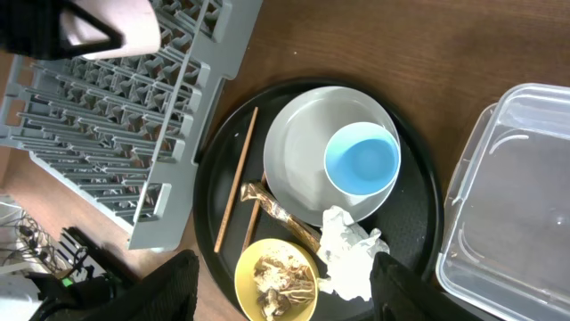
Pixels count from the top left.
**Question:** How far is the yellow bowl at pixel [244, 280] from where the picture was taken?
**Answer:** 40.7cm

**Question:** Along the approach direction, how far must the gripper still advance to reach the black tray at pixel [408, 218]?
**Answer:** 22.1cm

**Question:** Estimate the sideways and vertical offset of the yellow bowl at pixel [244, 280] from the gripper's line of sight.
**Answer:** 5.5cm left; 25.3cm down

**Question:** Is the black tray at pixel [408, 218] right of the gripper or left of it?
**Answer:** right

